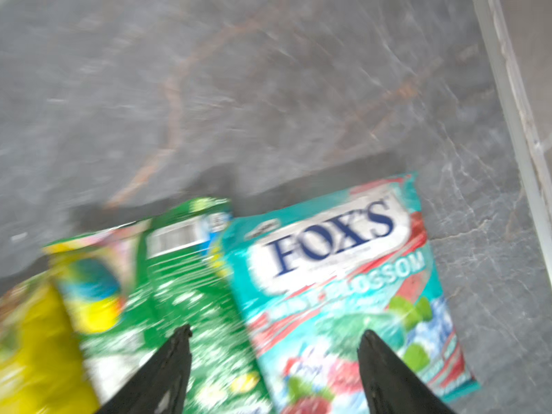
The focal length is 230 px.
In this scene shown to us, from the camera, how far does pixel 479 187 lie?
0.158 metres

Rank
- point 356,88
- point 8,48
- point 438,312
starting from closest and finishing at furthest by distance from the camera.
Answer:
1. point 438,312
2. point 356,88
3. point 8,48

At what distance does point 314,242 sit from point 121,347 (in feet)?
0.481

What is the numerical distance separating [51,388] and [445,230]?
28.9 cm

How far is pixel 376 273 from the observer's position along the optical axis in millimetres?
134

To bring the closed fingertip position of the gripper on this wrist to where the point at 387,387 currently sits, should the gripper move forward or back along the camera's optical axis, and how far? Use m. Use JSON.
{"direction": "back", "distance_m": 0.023}

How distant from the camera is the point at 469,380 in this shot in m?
0.149

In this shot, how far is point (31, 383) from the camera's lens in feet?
0.498

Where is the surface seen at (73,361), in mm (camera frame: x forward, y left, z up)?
(171, 150, -107)

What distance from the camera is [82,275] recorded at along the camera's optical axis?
0.159 metres

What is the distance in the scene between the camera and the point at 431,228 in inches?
6.39

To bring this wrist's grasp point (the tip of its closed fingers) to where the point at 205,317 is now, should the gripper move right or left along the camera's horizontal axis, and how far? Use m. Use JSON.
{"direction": "left", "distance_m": 0.045}

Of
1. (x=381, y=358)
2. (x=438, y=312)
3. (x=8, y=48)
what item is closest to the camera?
(x=381, y=358)

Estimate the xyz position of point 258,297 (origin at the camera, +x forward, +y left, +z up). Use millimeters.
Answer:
(140, 11, -52)

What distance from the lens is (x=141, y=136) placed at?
0.578ft

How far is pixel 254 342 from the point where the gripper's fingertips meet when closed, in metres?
0.059

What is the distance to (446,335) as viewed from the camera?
139 millimetres

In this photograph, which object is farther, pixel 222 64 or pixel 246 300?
pixel 222 64

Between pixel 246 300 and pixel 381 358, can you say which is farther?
pixel 246 300

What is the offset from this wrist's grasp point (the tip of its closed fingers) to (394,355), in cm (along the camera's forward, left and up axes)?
(-2.0, -3.9, 0.6)

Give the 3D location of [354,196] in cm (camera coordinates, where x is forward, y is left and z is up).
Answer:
(14.5, -4.9, 0.6)

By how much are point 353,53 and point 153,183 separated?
17.0cm

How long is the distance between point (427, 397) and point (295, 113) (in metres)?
0.153

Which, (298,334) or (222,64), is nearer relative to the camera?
(298,334)

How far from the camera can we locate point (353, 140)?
0.163m

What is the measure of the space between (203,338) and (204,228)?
0.223ft

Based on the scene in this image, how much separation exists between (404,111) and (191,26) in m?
0.161
